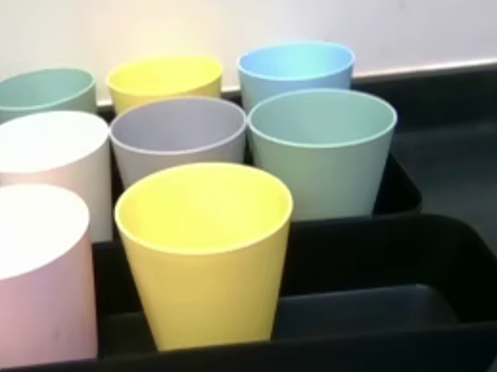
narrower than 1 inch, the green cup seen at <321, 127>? No
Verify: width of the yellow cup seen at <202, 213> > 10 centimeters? No
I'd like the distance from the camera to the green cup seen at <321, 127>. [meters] 0.369
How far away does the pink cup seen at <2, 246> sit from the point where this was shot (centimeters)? 28.9
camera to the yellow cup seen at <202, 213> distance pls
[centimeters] 29.9
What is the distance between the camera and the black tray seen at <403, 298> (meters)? 0.334
